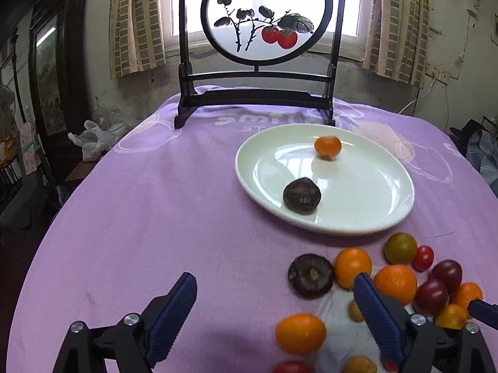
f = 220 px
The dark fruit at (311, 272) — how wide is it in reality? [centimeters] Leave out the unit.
4.1
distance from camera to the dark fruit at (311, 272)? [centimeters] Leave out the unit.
18.7
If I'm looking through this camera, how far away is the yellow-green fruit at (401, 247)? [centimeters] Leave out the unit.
19.8
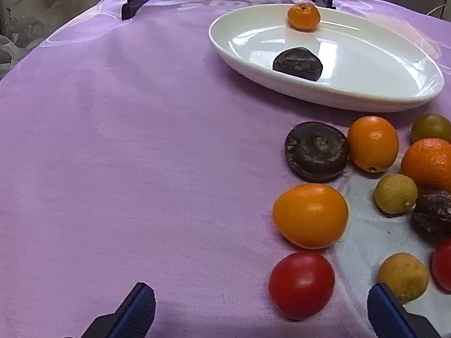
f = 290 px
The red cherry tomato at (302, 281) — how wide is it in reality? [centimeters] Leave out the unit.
3.0
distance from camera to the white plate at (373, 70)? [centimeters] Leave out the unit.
28.2
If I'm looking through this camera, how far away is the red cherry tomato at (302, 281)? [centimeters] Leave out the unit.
12.0
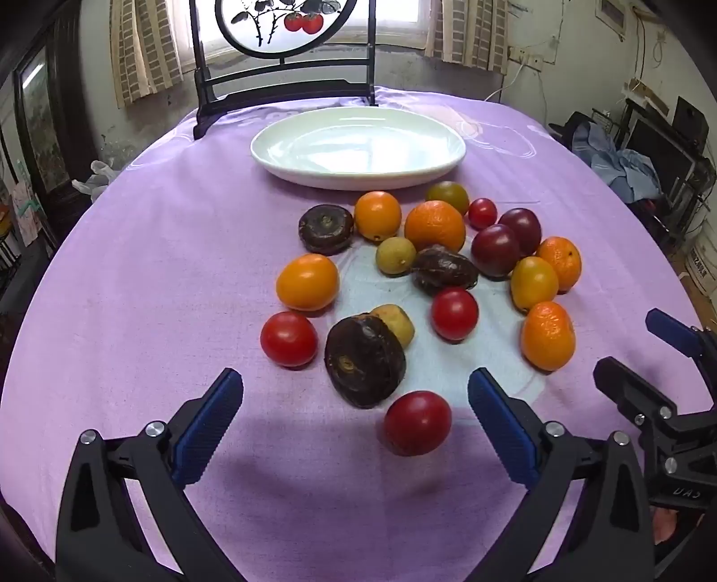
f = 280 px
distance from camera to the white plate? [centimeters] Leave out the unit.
31.4
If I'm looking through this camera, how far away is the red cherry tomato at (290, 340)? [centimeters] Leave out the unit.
13.5
